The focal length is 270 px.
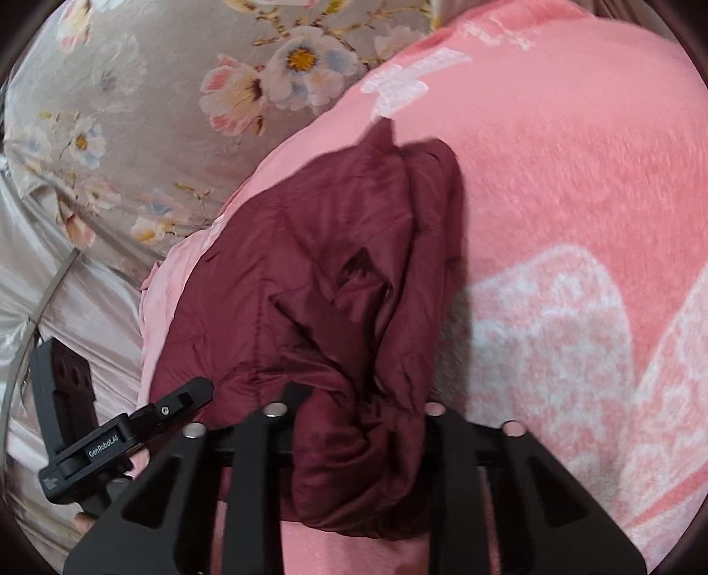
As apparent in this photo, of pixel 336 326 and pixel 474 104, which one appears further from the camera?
pixel 474 104

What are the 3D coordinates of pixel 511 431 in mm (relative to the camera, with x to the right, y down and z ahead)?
(49, 45, 66)

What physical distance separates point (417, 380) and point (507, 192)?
0.446 ft

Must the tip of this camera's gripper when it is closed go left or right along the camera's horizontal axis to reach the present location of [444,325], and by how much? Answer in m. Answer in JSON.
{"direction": "right", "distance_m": 0.047}

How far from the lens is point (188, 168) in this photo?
0.599 metres

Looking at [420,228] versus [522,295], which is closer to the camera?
[522,295]

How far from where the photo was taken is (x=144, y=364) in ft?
2.191

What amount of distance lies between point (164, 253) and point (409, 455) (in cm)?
106.2

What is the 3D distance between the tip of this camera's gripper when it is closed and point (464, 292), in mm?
69

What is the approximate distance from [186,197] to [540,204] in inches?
33.93

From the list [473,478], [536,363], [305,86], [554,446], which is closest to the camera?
[473,478]

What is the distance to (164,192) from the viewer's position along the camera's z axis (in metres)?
0.641

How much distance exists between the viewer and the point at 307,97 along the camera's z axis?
0.541 metres

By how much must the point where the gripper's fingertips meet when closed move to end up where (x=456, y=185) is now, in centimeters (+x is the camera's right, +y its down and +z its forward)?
(7.3, -10.9, 4.8)

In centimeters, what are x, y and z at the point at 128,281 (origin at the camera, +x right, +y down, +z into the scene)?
(-84.8, -2.2, 76.8)

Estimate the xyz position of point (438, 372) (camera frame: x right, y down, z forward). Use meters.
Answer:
(0.043, 0.043, 0.128)

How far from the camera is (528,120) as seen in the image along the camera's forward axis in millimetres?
166

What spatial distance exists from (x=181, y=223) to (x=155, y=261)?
235 millimetres

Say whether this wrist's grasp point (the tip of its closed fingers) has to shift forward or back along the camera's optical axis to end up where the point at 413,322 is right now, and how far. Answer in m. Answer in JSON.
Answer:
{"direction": "back", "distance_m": 0.019}

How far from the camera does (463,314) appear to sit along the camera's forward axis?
13.4cm

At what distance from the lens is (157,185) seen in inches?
24.00

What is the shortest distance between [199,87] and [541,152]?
2.173 feet

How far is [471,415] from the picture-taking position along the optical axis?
106 millimetres

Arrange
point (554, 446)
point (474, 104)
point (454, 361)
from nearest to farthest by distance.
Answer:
1. point (554, 446)
2. point (454, 361)
3. point (474, 104)

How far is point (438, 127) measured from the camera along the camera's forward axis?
0.248 meters

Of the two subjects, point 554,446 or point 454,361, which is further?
point 454,361

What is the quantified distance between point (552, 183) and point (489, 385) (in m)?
0.129
